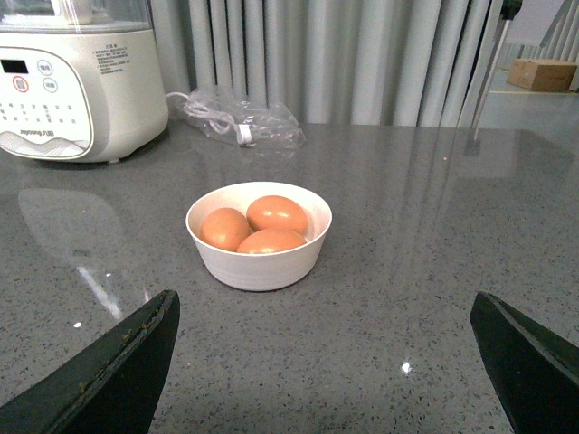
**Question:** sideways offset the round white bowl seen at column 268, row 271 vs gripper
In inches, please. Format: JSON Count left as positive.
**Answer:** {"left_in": 1.0}

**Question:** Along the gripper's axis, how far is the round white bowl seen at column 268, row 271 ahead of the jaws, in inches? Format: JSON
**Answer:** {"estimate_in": 5.3}

